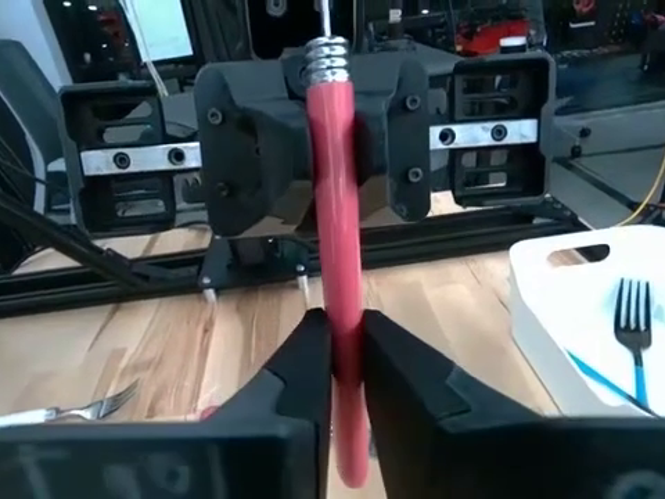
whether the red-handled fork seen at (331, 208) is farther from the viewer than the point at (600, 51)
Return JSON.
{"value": false}
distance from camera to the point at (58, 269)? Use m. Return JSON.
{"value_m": 0.561}
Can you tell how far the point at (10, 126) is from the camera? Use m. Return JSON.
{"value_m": 1.687}
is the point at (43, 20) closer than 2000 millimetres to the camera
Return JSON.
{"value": false}
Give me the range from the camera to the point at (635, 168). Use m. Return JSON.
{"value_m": 2.774}
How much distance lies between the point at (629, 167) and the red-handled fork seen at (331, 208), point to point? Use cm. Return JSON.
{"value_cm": 328.1}
